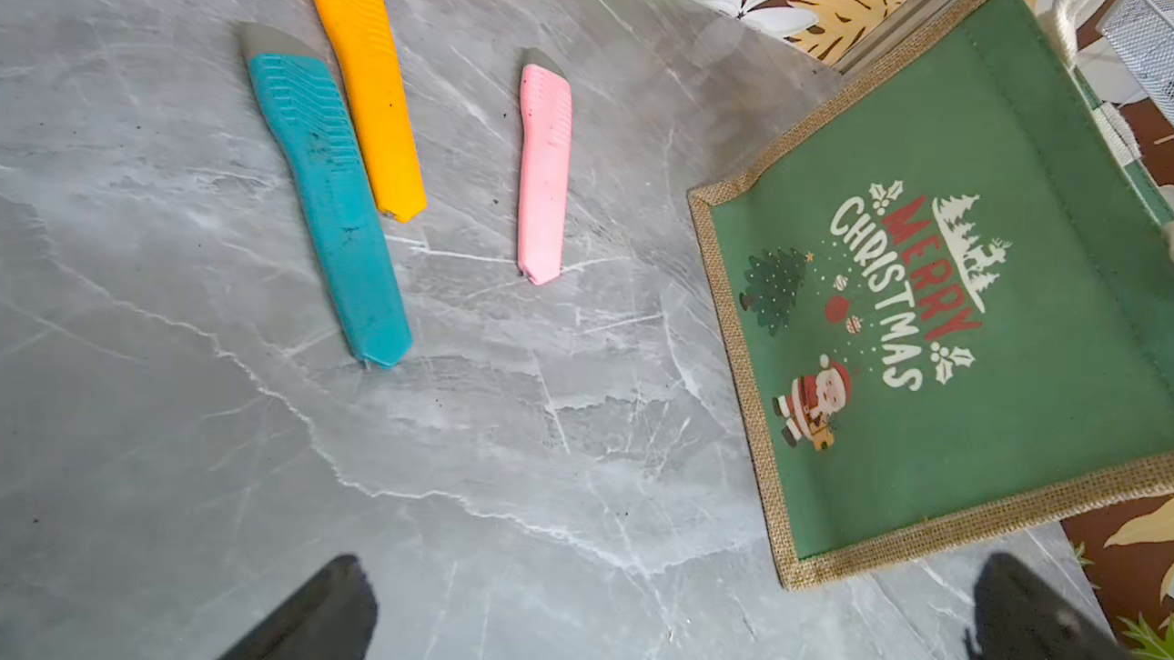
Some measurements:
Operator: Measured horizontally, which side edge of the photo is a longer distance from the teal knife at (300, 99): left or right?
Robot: Right.
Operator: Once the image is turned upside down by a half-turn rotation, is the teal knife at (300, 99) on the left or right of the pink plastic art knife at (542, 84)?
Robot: Right.
